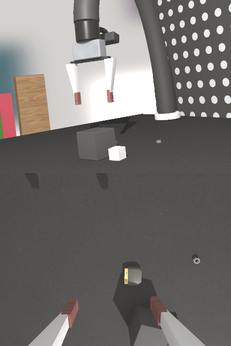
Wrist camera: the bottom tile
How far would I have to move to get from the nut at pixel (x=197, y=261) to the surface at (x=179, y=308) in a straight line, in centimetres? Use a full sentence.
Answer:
The segment joining the nut at pixel (x=197, y=261) and the surface at (x=179, y=308) has a length of 10.0 centimetres.
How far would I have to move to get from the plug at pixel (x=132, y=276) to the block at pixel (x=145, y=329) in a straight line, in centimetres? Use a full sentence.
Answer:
The segment joining the plug at pixel (x=132, y=276) and the block at pixel (x=145, y=329) has a length of 8.8 centimetres.
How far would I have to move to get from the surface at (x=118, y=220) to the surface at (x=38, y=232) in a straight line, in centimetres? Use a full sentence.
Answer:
The segment joining the surface at (x=118, y=220) and the surface at (x=38, y=232) has a length of 13.7 centimetres.
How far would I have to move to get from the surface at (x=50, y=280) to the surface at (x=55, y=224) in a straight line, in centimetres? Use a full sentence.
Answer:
The segment joining the surface at (x=50, y=280) and the surface at (x=55, y=224) has a length of 10.4 centimetres.
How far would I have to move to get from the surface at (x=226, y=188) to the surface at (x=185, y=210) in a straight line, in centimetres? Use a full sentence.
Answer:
The segment joining the surface at (x=226, y=188) and the surface at (x=185, y=210) has a length of 7.0 centimetres.
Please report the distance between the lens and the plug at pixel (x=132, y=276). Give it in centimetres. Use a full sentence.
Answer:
Seen from the camera, the plug at pixel (x=132, y=276) lies at a depth of 25.7 centimetres.
